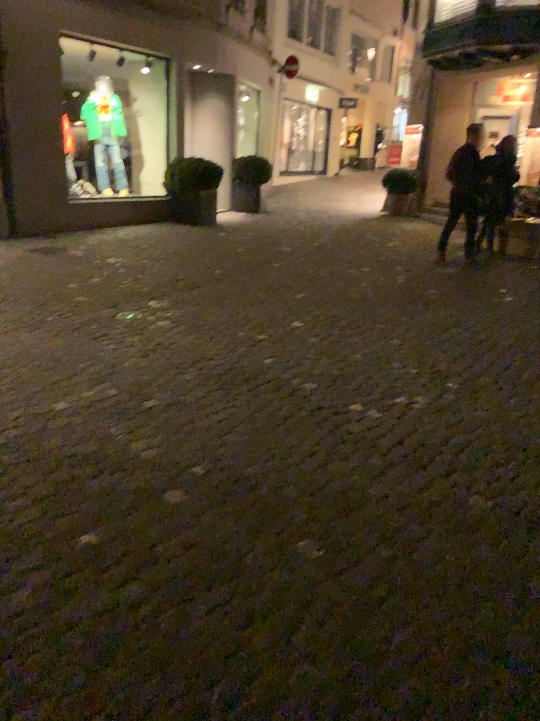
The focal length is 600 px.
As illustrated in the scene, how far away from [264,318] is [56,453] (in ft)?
7.98

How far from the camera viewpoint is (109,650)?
1637 mm

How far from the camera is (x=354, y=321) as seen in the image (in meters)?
4.91

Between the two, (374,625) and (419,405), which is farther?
(419,405)

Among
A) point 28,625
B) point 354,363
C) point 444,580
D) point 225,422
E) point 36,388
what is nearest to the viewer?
point 28,625

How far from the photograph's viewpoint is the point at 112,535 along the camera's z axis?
2105 millimetres

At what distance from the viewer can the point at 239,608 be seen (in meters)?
1.81

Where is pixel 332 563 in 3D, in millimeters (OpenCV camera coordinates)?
(216, 722, 2045)

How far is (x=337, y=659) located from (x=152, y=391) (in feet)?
6.73

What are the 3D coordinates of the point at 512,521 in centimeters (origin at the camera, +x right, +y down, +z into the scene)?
(95, 66, 233)

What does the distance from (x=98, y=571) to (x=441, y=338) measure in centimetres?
356

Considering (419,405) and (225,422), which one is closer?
(225,422)

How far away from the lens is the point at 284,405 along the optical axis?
10.9ft

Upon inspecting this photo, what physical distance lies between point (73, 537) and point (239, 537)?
0.58m

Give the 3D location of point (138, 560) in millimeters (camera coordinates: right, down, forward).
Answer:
(-437, 691, 1986)

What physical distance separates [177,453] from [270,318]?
225 cm

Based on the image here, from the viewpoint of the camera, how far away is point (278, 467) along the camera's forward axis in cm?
265

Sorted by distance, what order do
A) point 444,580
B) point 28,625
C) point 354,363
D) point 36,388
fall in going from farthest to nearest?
point 354,363 → point 36,388 → point 444,580 → point 28,625

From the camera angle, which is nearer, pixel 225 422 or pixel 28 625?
pixel 28 625

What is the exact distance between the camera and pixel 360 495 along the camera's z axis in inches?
97.3

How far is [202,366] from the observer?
3.82 m

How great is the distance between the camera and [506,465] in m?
2.76

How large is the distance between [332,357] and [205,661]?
273cm
